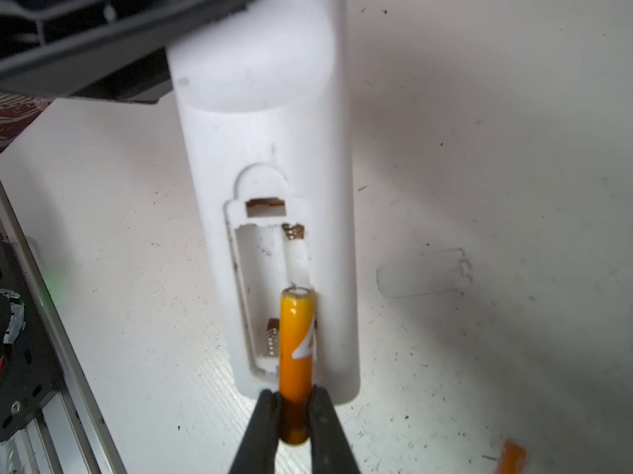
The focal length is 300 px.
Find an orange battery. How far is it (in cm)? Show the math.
Location: (296, 326)
Edge pixels: (291, 444), (298, 287)
Size in the image = sqrt((298 - 291)^2 + (444 - 287)^2) = 157 px
True size: about 4.4 cm
Distance from the camera = focal length * true size / size in the image = 300 * 4.4 / 157 = 8.4 cm
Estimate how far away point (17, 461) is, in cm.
25.8
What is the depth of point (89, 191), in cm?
34.8
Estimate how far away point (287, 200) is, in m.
0.085
